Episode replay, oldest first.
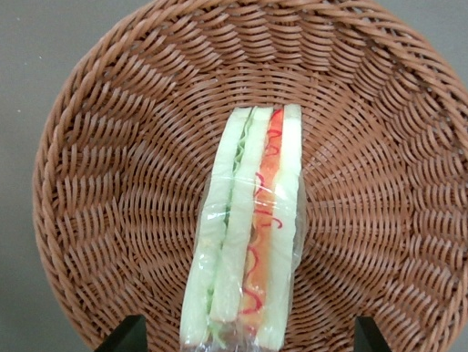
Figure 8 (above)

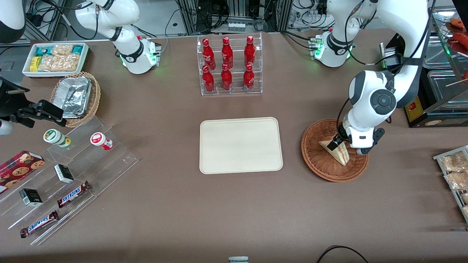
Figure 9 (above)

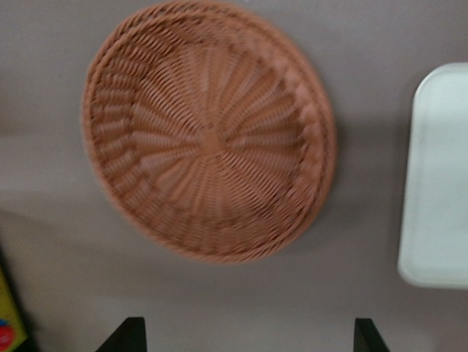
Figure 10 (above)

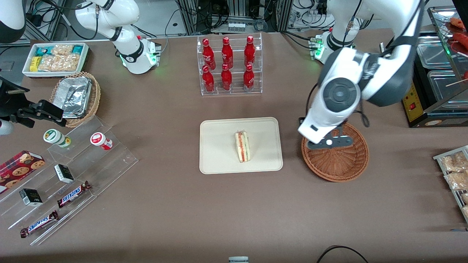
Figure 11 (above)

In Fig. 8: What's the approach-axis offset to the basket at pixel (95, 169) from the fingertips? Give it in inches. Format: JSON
{"result_in": 3.7}
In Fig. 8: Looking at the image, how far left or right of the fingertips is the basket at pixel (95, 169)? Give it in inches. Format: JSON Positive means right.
{"right_in": -4.6}
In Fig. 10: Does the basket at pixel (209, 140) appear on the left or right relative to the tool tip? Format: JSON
{"result": "left"}
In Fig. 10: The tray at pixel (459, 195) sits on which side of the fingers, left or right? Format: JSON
{"result": "right"}
